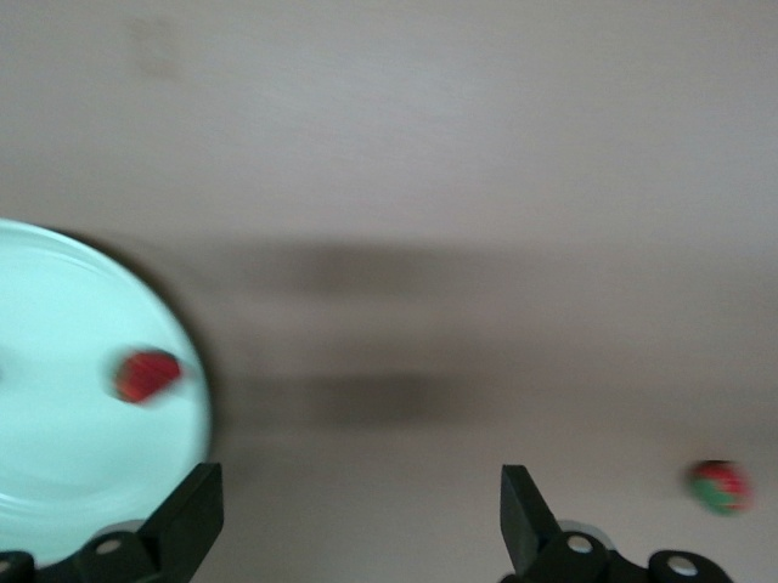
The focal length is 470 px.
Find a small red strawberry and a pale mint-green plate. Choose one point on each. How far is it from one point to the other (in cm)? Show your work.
Small red strawberry: at (147, 373), depth ≈ 25.3 cm
Pale mint-green plate: at (90, 460), depth ≈ 28.3 cm
Difference in the image plane ≈ 7.7 cm
Depth difference = 28.3 - 25.3 = 3.0 cm
Total distance = √(difference in the image plane² + depth difference²) = √(7.7² + 3.0²) = 8.3 cm
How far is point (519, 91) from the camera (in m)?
0.25
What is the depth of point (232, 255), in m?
0.26
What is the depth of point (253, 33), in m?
0.24
